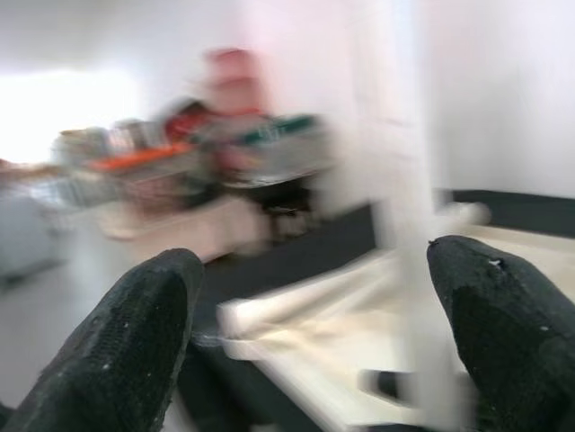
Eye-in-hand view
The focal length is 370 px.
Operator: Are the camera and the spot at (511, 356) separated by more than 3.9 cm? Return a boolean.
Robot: true
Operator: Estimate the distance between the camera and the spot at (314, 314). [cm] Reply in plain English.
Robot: Depth: 51.8 cm.
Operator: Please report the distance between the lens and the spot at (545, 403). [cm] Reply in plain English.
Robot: It's roughly 5.9 cm from the lens.
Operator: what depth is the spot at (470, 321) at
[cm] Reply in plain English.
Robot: Maybe 7.7 cm.
